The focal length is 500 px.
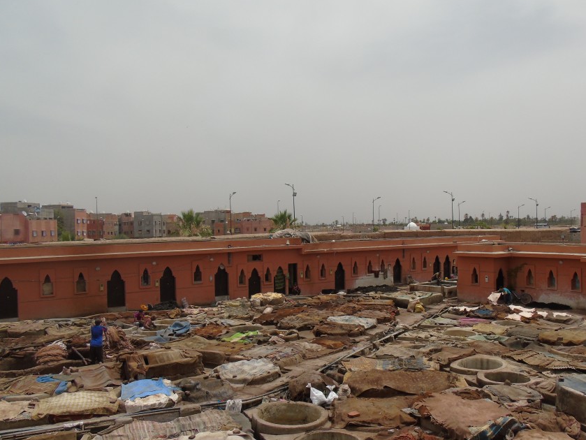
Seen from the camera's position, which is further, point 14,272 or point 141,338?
point 14,272

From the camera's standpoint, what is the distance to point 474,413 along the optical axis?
9.62m

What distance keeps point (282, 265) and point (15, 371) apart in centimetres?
1600

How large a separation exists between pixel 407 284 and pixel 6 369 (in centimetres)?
2248

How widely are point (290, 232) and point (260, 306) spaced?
7325 mm

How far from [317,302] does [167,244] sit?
25.7ft

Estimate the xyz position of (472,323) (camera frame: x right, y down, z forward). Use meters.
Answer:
(7.02, 4.04, 19.19)

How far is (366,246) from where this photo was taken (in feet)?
98.5

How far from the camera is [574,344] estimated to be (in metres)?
15.3

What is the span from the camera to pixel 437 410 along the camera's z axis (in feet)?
32.5

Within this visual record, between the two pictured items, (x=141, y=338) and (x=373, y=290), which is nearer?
(x=141, y=338)

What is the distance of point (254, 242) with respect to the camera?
27.3m

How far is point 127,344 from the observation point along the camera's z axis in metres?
16.0

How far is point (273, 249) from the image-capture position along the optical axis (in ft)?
91.0

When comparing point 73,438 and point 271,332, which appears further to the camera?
point 271,332

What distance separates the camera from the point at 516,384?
11735 mm

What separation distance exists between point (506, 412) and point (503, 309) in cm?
1219

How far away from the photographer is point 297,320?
1976 cm

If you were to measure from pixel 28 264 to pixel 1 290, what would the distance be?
4.92 feet

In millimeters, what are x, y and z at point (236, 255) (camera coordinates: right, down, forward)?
(-2975, 1922, 26690)

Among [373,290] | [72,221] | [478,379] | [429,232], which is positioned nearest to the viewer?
[478,379]

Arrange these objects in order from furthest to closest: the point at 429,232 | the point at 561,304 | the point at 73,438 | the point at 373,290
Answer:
the point at 429,232 → the point at 373,290 → the point at 561,304 → the point at 73,438

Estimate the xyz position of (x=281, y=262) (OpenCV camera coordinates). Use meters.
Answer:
(-0.61, 2.38, 28.08)
